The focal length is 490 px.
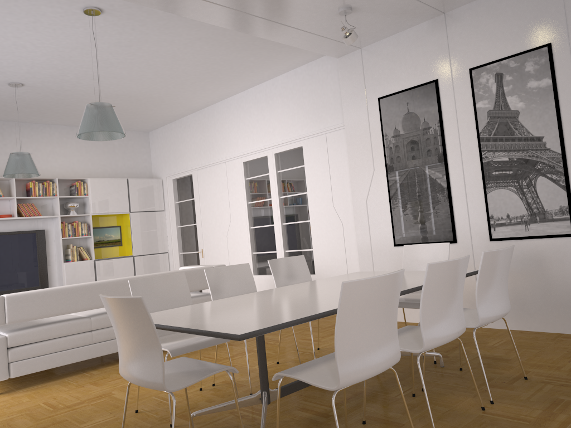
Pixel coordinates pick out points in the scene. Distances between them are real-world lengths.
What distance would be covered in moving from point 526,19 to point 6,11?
16.1 feet

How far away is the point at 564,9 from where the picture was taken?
4.44 m

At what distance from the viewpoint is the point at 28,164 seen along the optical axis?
6.49 m

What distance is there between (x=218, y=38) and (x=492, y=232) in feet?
12.2

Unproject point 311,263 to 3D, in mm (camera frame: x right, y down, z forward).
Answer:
(371, 861, 7067)

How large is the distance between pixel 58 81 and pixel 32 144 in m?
2.42

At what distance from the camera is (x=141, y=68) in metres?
6.51

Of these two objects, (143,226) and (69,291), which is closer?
(69,291)

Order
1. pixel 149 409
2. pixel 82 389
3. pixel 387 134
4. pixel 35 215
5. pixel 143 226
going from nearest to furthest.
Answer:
pixel 149 409 → pixel 82 389 → pixel 387 134 → pixel 35 215 → pixel 143 226

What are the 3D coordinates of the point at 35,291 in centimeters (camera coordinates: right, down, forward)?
(-229, 81, 455)

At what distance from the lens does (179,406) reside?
353cm

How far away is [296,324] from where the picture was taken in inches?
97.5

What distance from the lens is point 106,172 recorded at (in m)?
9.51

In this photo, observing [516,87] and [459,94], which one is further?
[459,94]

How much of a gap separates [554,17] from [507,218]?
74.5 inches

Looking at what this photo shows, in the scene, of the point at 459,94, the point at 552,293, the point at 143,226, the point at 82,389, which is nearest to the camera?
the point at 82,389

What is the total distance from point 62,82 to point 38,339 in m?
3.76

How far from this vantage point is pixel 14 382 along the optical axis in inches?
185

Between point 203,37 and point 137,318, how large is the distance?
4143 millimetres

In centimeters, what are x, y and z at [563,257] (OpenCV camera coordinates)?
(253, 49, 450)

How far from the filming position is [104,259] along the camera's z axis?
8908 millimetres

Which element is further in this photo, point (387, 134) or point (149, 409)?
point (387, 134)

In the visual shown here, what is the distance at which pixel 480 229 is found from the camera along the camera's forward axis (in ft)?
16.6
